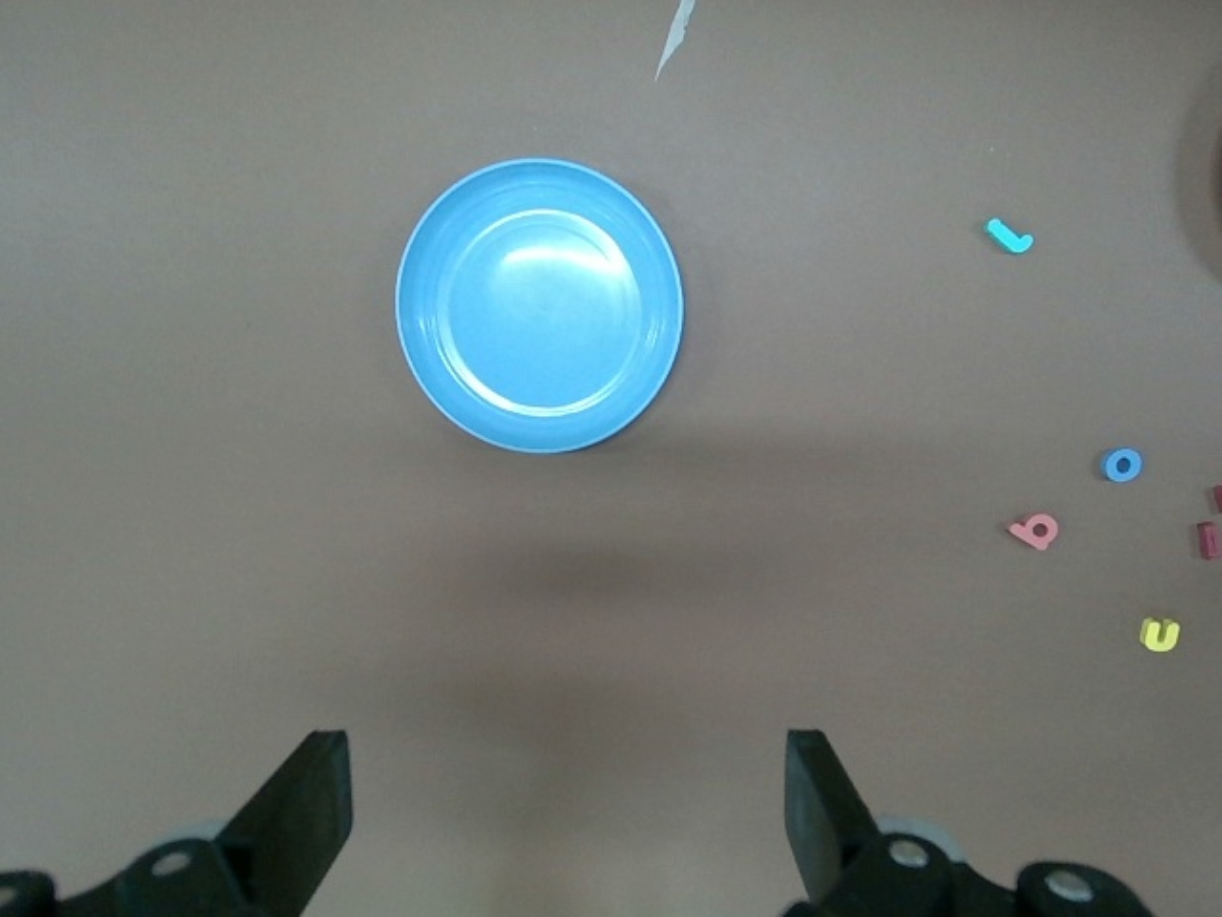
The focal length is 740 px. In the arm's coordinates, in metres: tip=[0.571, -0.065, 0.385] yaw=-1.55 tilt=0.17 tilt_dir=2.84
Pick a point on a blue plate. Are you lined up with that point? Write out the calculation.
Blue plate: pixel (539, 306)
Going straight down, the gripper lands at: (630, 425)
Gap right in the image ≈ -0.064 m
Gap up in the image ≈ 0.081 m
Image right, in the arm's axes = (cos(yaw), sin(yaw)) = (cos(-1.55), sin(-1.55)) = (0.021, -1.000)
Image up, in the arm's axes = (-sin(yaw), cos(yaw)) = (1.000, 0.021)
Move = gap right × image right + gap up × image up = -0.064 × (0.021, -1.000) + 0.081 × (1.000, 0.021) = (0.080, 0.066) m
Target = tip + move = (0.571, -0.065) + (0.080, 0.066) = (0.651, 0.001) m
Length of the move = √(0.080² + 0.066²) = 0.104 m
Lined up (within 0.02 m)? 0.104 ≥ 0.02, so no
